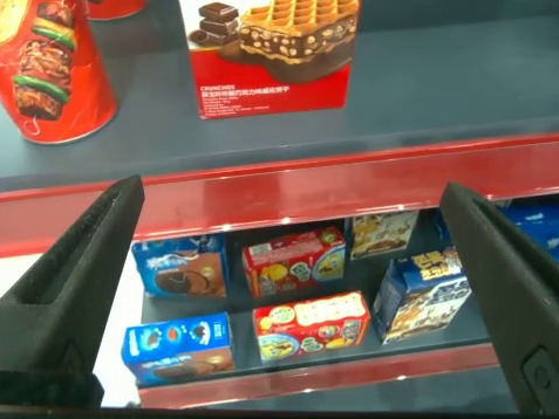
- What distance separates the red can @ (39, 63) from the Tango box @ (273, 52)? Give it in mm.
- 133 millimeters
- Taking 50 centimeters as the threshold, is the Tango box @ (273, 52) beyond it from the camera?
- no
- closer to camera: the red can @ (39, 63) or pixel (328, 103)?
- the red can @ (39, 63)
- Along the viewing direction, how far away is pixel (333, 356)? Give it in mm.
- 535 millimeters
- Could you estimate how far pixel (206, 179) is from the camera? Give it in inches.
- 8.9 inches
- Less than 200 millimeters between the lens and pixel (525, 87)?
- no
